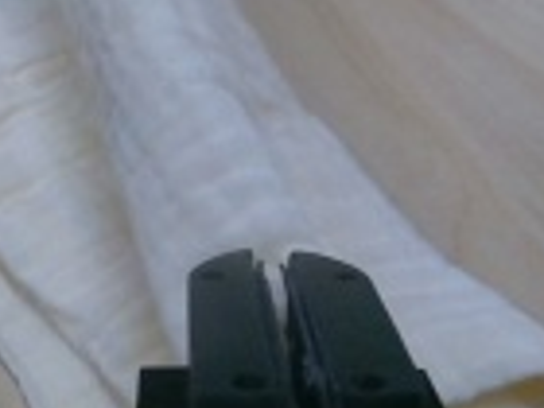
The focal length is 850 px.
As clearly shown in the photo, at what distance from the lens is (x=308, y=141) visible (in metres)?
0.190

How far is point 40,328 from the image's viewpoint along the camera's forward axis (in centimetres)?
16.7

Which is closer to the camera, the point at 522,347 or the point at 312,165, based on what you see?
the point at 522,347

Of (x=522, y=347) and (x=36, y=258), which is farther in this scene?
(x=36, y=258)

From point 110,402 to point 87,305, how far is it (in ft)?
0.070

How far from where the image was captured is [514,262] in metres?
0.173

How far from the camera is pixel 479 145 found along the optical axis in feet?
0.632

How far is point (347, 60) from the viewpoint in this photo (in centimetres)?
21.2

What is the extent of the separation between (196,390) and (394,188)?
11.7cm

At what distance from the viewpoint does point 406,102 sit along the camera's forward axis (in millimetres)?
202

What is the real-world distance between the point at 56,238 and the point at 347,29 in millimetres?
92

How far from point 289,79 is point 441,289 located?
0.268 feet

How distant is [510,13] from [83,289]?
12.6 centimetres

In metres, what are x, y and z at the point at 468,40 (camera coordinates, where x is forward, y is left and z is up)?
(0.214, -0.047, 0.039)

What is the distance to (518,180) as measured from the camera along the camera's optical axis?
0.186 metres

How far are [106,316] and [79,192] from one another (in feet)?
0.110

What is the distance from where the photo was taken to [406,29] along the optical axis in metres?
0.217

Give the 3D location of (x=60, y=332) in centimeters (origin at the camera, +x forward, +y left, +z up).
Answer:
(16.6, 4.3, -2.6)

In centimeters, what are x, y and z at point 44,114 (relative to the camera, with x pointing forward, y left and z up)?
(20.0, 5.5, 2.1)

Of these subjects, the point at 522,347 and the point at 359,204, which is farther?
the point at 359,204

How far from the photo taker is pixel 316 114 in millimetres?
200
